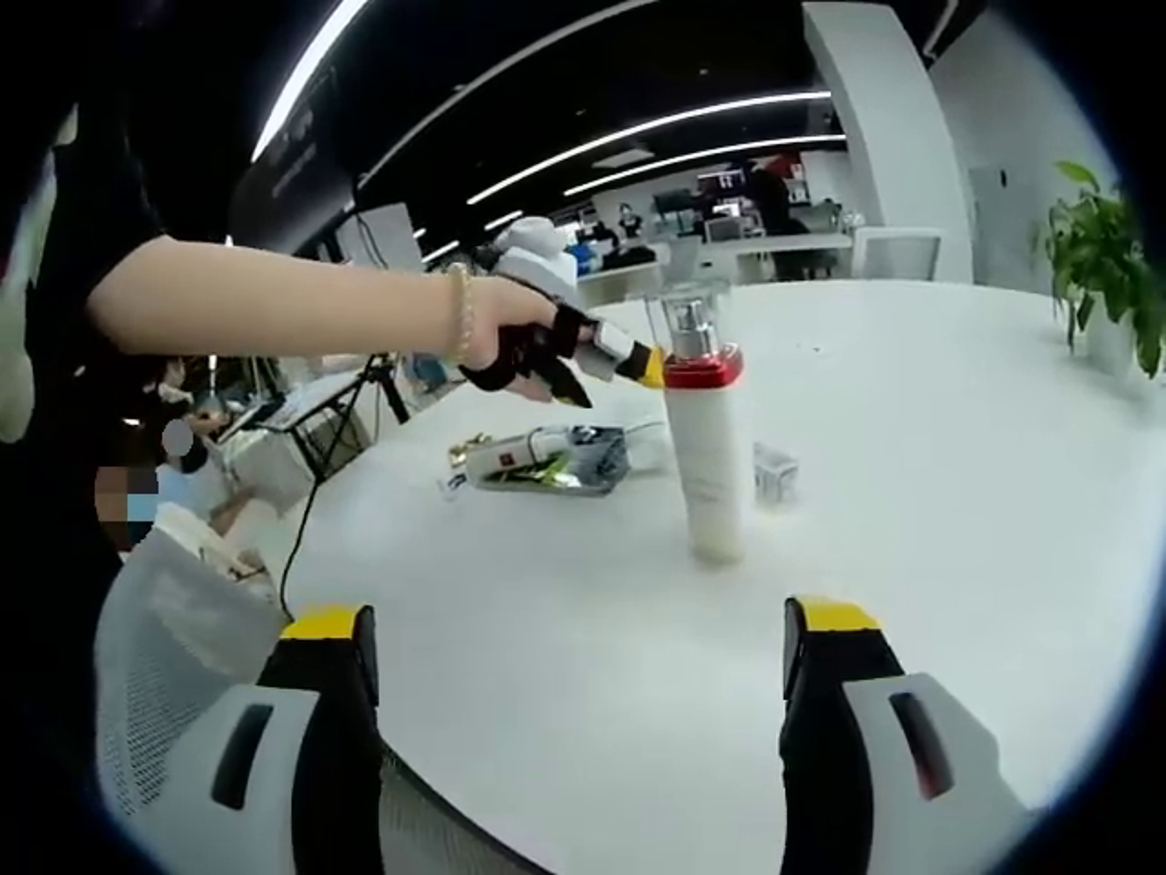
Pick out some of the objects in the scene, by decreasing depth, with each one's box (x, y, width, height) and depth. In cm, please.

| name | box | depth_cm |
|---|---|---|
| black monitor | [654, 190, 42, 25] | 452.4 |
| white chair | [667, 237, 34, 44] | 200.3 |
| white bottle with red collar | [661, 284, 93, 279] | 17.4 |

